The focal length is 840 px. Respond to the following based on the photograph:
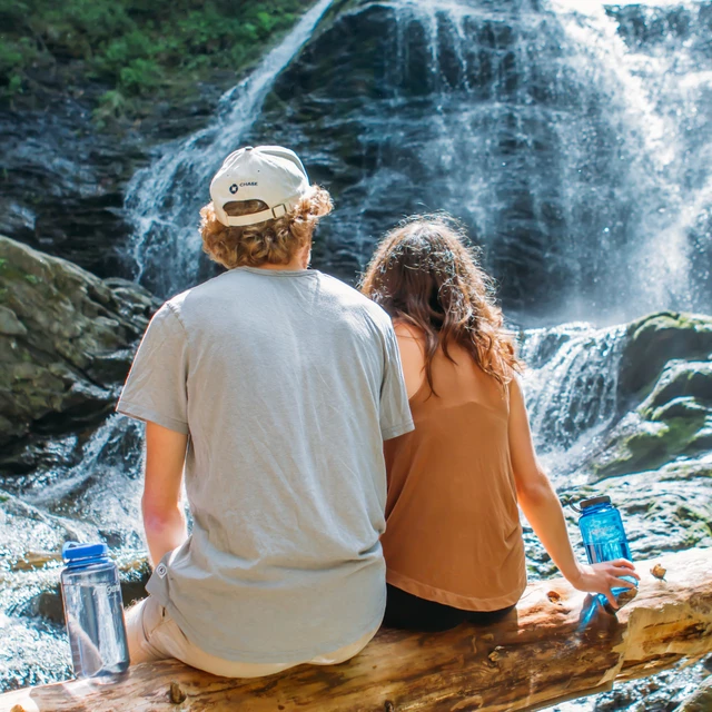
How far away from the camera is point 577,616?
272cm

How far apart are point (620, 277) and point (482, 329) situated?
1225cm

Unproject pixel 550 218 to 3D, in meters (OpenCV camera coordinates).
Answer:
(3.26, -2.31, 14.09)

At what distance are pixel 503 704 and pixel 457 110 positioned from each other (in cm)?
1356

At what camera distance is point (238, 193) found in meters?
2.07

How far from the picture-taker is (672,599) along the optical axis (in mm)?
2891

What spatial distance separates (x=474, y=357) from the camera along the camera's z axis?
2.44 meters

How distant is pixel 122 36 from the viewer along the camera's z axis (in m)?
17.1

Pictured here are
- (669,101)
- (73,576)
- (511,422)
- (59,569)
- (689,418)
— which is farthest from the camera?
(669,101)

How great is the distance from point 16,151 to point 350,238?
6.04 metres

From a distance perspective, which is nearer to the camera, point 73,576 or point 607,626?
point 73,576

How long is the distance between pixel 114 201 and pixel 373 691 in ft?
42.7

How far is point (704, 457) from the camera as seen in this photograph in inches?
277

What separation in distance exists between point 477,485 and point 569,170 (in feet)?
42.2

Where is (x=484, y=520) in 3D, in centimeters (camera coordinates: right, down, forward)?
(38, 48, 245)

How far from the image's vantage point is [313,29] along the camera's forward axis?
16.6 m

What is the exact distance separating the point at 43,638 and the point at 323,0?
16389mm

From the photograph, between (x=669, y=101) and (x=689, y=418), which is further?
(x=669, y=101)

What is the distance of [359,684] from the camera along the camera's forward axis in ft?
7.37

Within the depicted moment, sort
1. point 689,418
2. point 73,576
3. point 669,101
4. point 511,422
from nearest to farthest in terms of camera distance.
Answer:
point 73,576, point 511,422, point 689,418, point 669,101

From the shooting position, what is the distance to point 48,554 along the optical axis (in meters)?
5.90

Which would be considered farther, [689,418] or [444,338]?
[689,418]

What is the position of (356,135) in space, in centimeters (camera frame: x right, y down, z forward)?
(1, -381, 1446)
